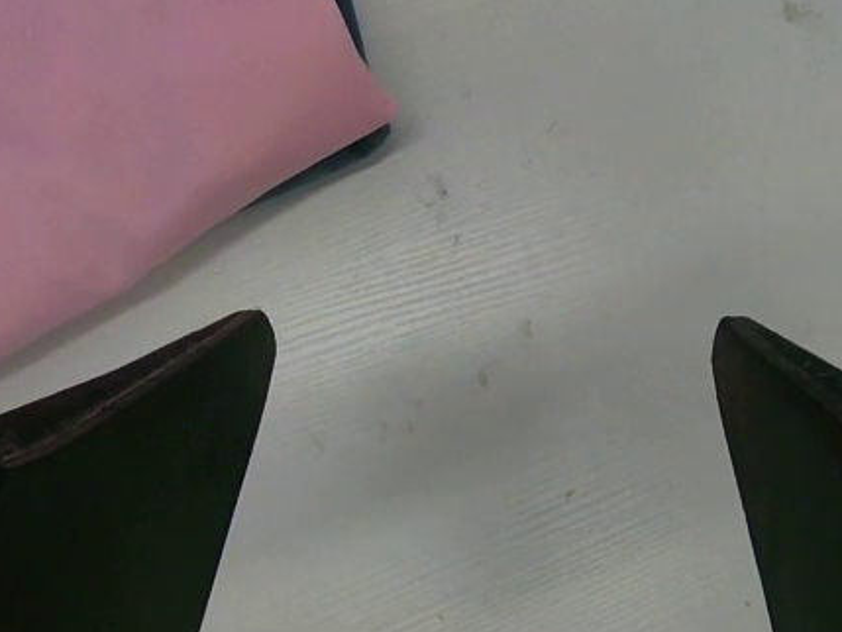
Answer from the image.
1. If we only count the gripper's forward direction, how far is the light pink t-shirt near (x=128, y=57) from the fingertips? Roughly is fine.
0.15 meters more.
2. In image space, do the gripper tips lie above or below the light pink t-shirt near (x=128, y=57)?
In the frame, the gripper tips are below the light pink t-shirt near (x=128, y=57).
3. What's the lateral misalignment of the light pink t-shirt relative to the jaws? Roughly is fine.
0.14 meters left, more or less.
